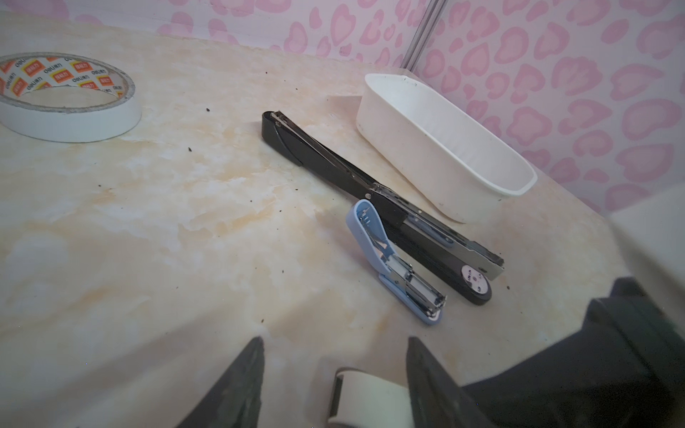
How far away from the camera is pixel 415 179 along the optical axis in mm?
309

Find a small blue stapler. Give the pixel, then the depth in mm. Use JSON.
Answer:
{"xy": [392, 259], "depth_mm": 206}

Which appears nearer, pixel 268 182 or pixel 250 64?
pixel 268 182

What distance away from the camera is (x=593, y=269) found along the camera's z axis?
1.130 ft

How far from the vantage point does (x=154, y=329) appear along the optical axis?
0.13 m

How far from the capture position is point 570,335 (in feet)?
0.32

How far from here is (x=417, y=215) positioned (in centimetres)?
23.1

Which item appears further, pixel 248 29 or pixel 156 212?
pixel 248 29

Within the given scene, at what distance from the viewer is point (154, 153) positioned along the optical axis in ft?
0.69

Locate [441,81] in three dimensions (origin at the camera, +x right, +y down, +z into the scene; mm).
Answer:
(325, -370, 719)

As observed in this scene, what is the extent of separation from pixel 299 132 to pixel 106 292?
0.638 feet

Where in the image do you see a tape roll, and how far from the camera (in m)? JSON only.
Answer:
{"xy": [67, 122], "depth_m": 0.180}

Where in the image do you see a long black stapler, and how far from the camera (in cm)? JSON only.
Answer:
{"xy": [334, 163], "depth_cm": 24.7}

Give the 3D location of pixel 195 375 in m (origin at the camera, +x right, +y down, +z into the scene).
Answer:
(-0.074, 0.081, 0.128)

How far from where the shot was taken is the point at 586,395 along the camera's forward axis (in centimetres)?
8.8

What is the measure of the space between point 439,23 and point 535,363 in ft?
2.78

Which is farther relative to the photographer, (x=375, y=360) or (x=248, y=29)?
(x=248, y=29)

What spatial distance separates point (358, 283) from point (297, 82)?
34.4cm

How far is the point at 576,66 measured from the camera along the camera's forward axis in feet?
1.69

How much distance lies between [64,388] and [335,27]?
2.159 feet
